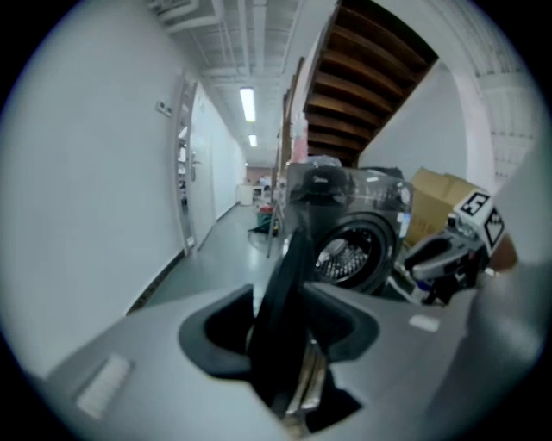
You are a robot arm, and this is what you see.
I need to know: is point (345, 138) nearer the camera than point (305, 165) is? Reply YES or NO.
NO
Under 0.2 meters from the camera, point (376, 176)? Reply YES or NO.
NO
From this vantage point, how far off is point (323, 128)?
1.54 meters
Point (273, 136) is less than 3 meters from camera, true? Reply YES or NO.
NO
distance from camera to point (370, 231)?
0.46 meters
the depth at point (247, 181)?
4.26 meters
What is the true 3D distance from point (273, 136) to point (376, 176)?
4.29 meters
